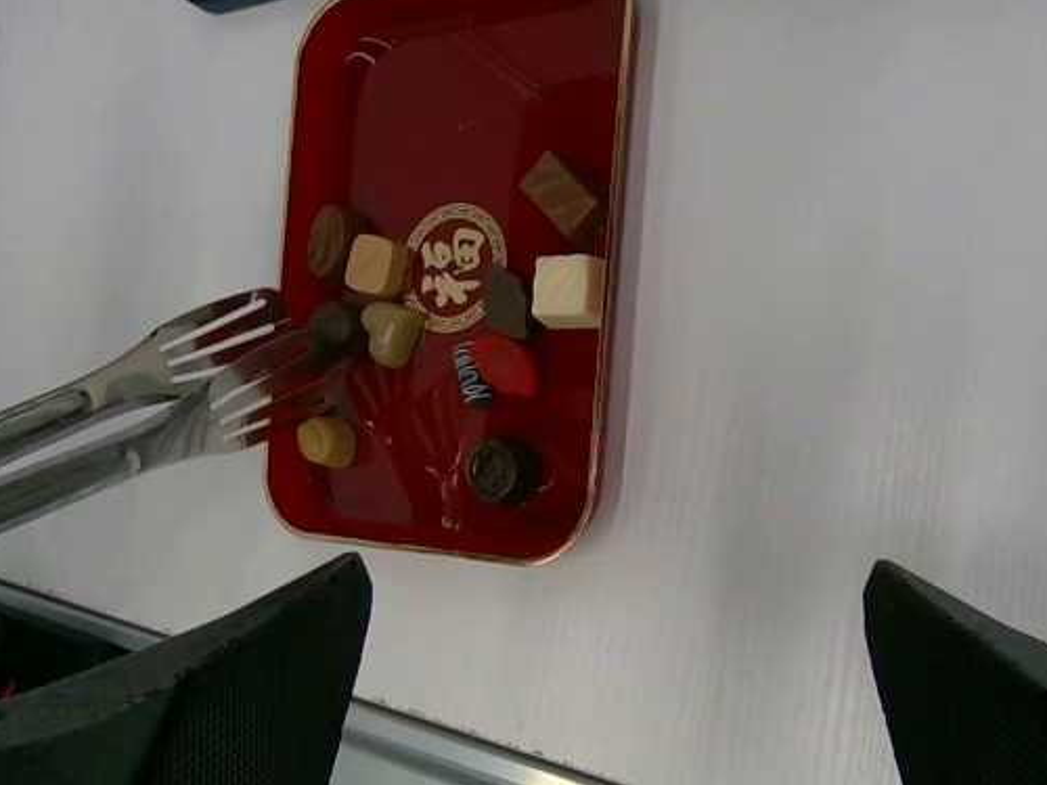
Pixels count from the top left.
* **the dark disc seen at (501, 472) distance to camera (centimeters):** 31.9
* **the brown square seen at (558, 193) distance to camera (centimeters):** 31.2
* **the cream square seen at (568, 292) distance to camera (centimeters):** 30.9
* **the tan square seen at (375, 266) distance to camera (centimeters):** 35.2
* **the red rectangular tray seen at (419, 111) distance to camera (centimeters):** 36.1
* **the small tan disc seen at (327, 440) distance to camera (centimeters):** 35.7
